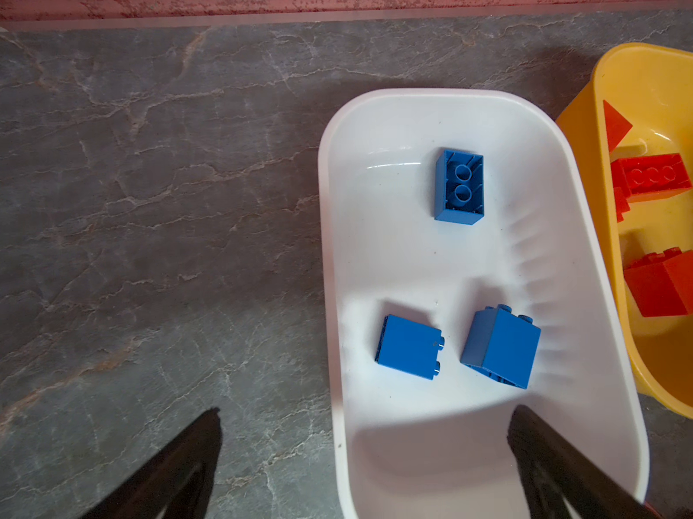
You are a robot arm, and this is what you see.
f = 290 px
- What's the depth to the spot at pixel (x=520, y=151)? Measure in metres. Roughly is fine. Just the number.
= 0.20
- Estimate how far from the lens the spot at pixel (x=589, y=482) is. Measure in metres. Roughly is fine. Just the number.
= 0.06
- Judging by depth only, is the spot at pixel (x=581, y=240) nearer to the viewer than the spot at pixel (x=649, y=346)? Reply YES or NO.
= YES.
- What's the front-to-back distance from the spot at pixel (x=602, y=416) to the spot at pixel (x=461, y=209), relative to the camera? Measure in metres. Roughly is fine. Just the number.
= 0.06
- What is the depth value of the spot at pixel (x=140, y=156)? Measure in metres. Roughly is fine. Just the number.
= 0.23
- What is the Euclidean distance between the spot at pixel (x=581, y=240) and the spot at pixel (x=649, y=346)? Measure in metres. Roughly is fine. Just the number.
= 0.13
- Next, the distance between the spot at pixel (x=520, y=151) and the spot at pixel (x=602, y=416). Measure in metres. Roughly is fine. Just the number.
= 0.17
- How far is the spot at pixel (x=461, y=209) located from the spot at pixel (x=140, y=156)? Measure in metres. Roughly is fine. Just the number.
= 0.25
